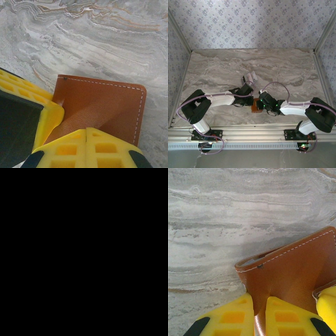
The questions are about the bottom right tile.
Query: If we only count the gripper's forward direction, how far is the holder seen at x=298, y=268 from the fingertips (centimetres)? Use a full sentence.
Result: Along the tool axis, the holder seen at x=298, y=268 sits beyond the tool tip by 0.9 cm.
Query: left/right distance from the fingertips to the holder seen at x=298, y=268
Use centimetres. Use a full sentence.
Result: To be in line with the holder seen at x=298, y=268, the fingertips should slide 2.5 cm right.
